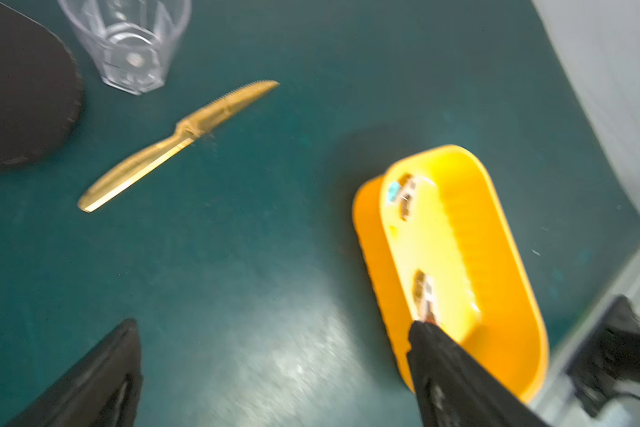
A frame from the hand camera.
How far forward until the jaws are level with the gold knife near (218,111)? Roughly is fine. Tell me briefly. Still 24 cm.
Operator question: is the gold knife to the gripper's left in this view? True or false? true
